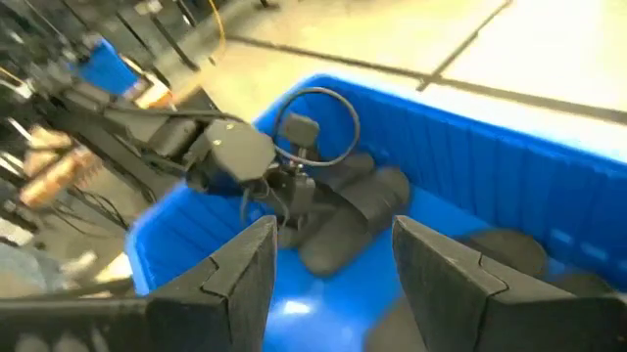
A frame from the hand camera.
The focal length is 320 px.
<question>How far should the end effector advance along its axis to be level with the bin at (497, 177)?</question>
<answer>10.6 inches</answer>
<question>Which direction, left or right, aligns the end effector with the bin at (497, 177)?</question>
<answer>Right</answer>
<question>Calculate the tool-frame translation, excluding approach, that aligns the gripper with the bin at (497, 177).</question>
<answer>Right: 8.6 inches and down: 3.4 inches</answer>
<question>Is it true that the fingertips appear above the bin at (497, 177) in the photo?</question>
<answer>No</answer>
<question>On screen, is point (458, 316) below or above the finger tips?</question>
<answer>Below</answer>
